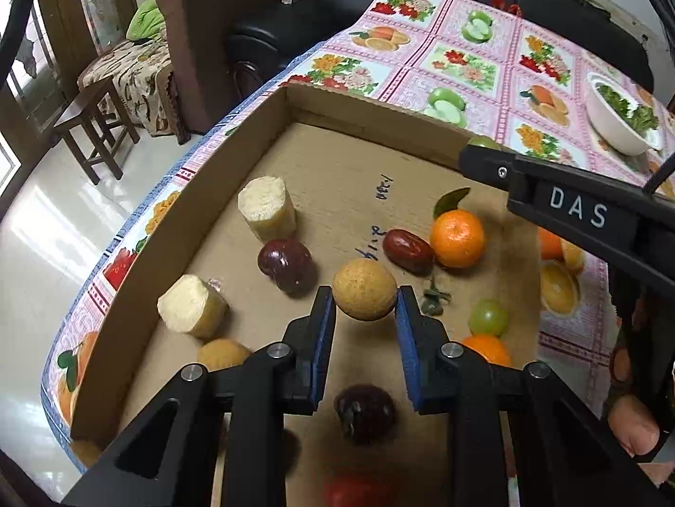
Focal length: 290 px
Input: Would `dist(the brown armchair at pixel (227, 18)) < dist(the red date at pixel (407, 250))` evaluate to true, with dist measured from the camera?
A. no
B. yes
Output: A. no
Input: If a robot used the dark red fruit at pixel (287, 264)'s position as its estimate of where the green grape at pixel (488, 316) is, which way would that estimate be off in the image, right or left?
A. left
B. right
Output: A. left
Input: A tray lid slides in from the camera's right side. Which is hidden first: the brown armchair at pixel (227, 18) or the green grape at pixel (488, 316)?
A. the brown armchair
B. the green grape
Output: B. the green grape
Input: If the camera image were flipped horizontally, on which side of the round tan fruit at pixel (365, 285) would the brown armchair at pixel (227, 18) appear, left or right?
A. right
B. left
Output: A. right
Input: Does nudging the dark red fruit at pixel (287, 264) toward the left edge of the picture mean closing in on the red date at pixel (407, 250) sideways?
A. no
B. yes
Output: A. no
